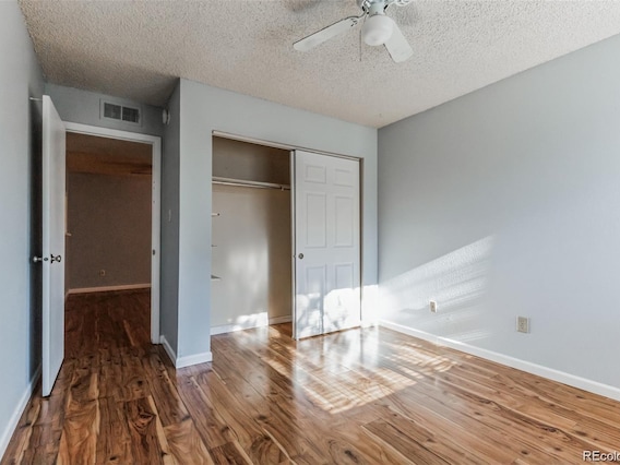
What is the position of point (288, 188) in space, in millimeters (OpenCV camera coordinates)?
(-280, -577, 4363)

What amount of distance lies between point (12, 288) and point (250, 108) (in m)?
2.36

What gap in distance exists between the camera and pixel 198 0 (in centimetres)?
195

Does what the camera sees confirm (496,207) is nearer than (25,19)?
No

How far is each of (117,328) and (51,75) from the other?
9.03 ft

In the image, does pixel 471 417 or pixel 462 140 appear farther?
pixel 462 140

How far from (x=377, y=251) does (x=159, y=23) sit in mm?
3197

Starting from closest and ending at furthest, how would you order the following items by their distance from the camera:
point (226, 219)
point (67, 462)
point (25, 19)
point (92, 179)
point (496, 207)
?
point (67, 462)
point (25, 19)
point (496, 207)
point (226, 219)
point (92, 179)

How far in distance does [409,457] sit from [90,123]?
3682 mm

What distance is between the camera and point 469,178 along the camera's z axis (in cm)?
324

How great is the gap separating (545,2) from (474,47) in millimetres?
501

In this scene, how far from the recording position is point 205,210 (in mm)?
3014

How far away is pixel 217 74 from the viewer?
285 centimetres

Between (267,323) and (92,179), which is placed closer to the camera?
(267,323)

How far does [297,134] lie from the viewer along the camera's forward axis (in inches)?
143

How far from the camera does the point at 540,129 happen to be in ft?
8.97

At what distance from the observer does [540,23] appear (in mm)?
2187

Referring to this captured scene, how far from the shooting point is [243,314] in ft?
13.3

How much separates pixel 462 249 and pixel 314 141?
1919 millimetres

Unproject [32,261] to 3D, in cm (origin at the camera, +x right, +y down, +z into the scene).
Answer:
(-202, 21, 240)

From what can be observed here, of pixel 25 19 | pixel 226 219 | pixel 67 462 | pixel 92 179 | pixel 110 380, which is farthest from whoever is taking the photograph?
pixel 92 179

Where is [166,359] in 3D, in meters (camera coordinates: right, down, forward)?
(-1.31, 1.15, 3.02)

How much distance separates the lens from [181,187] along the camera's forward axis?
2882 mm
